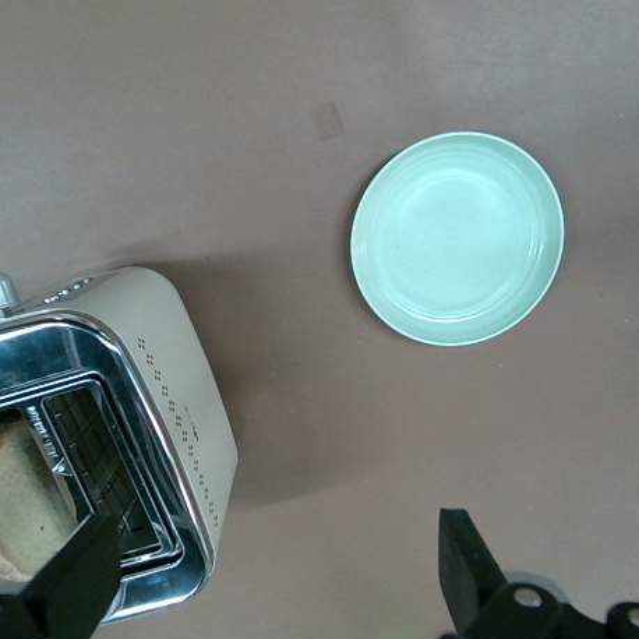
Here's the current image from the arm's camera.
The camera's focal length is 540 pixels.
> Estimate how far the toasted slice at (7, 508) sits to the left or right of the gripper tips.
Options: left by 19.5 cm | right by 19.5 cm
left by 19.5 cm
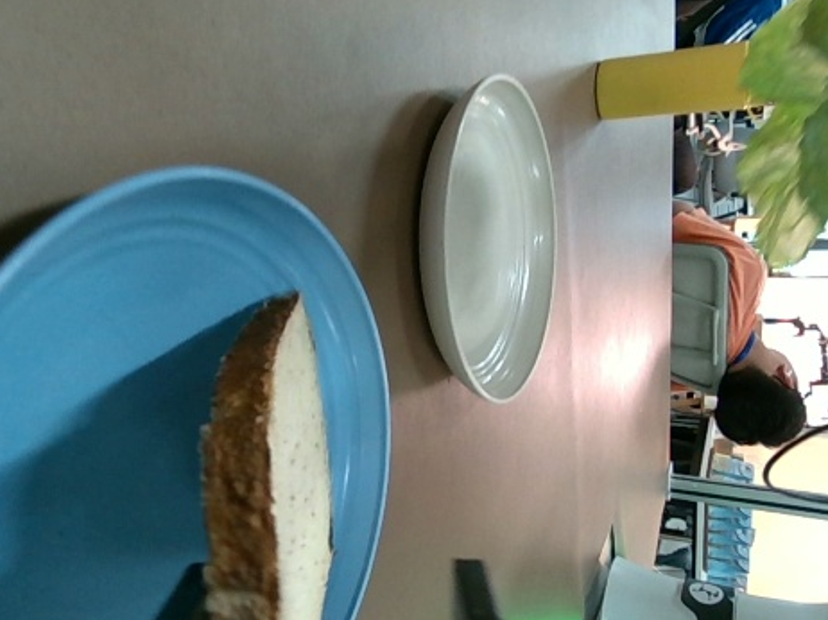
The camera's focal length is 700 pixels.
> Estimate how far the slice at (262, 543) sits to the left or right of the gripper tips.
left by 1.5 cm
